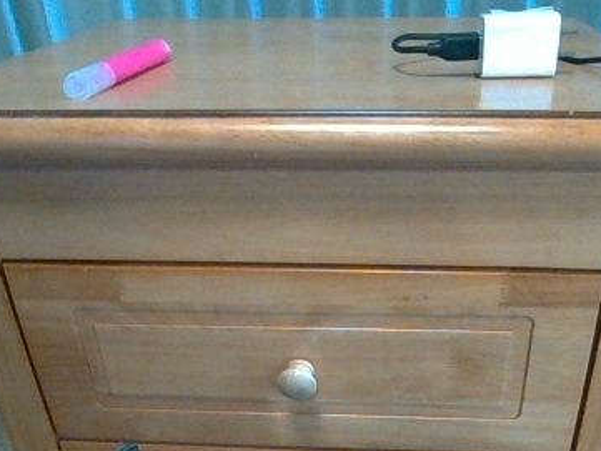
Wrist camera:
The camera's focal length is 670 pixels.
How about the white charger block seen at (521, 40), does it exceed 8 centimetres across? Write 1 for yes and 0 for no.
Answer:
0
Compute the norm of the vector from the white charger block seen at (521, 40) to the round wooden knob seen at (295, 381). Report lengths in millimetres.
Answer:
It's about 248 millimetres.
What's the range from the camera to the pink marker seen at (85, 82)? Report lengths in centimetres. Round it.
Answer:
Somewhere near 37 centimetres.
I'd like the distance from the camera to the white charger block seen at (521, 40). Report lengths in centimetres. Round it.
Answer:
I'd say 39 centimetres.
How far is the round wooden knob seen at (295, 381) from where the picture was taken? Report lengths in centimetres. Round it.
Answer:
Around 42 centimetres.
